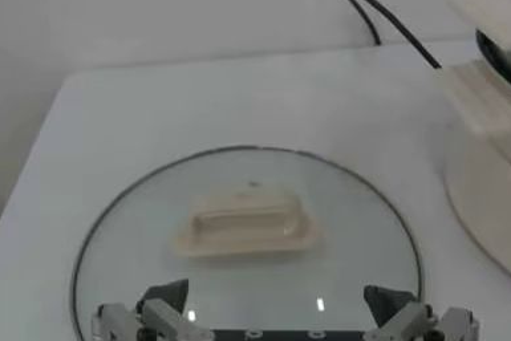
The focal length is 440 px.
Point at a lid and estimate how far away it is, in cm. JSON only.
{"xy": [259, 222], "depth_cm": 33.7}
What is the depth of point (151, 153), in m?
0.464
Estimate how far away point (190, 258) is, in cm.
36.2
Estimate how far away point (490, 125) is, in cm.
28.2
